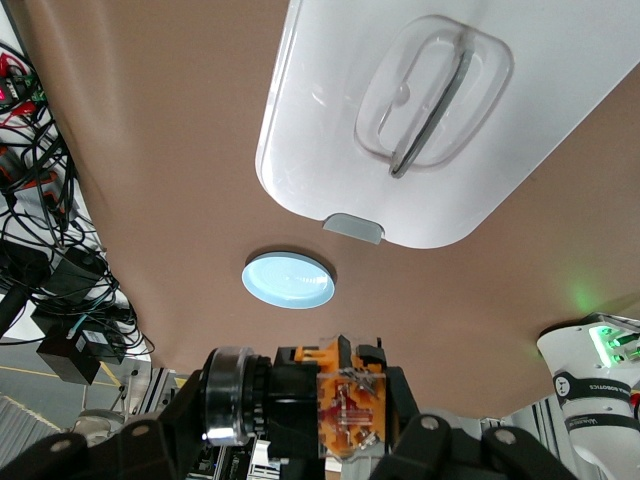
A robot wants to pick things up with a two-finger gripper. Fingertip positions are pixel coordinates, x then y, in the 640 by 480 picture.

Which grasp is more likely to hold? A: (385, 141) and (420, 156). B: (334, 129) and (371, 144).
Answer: A

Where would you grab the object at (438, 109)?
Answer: [[396, 99], [456, 121]]

